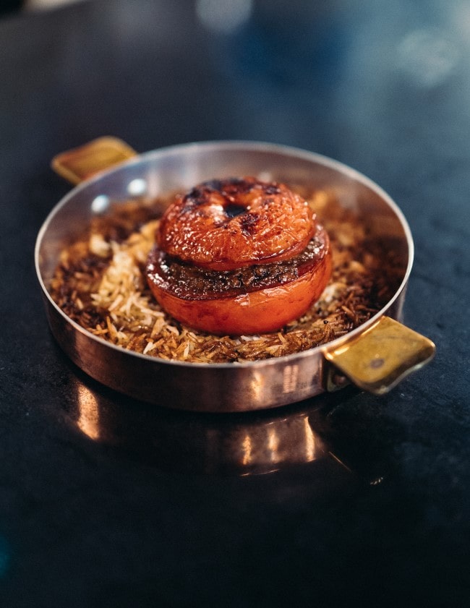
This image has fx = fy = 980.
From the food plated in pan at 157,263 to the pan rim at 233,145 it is 11.1 cm.
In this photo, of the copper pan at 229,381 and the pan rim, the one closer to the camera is the copper pan.
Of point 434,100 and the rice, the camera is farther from point 434,100.
